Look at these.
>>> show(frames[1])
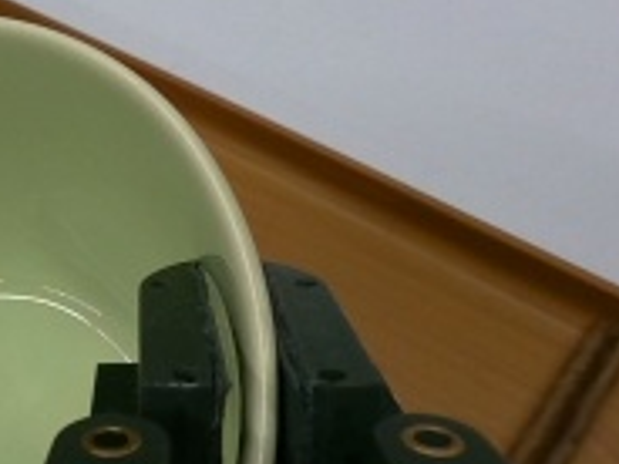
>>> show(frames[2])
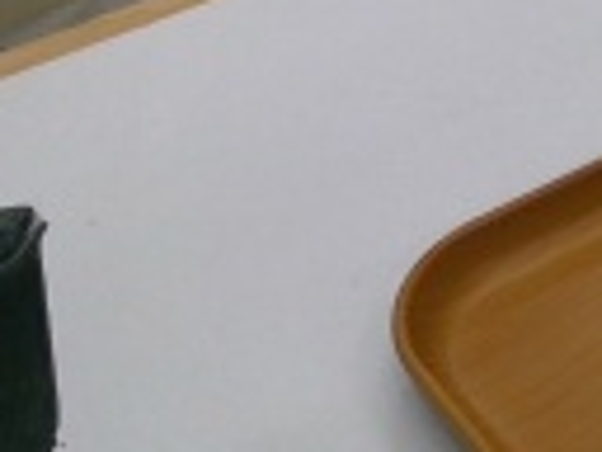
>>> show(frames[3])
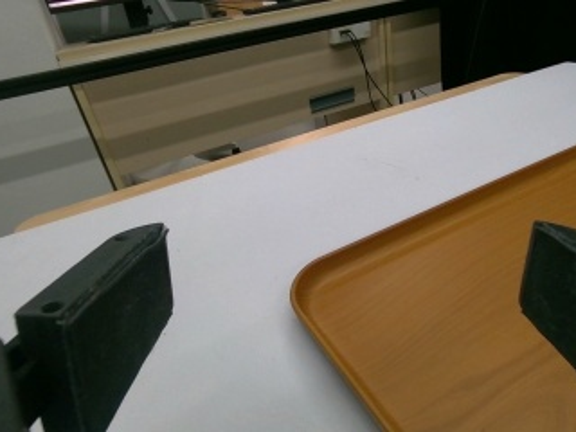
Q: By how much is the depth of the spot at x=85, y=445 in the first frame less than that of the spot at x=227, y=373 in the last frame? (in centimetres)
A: 12.8 cm.
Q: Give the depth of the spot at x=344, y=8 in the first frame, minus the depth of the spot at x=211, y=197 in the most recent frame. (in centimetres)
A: -10.0 cm.
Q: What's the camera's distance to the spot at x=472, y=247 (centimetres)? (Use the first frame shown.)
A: 21.0 cm.
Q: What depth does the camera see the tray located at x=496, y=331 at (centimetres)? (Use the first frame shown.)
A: 20.1 cm.
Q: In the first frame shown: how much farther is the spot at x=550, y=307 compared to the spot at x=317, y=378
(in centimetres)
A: 12.7 cm.
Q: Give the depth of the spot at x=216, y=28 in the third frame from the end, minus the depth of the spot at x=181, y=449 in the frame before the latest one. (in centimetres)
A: 6.0 cm.
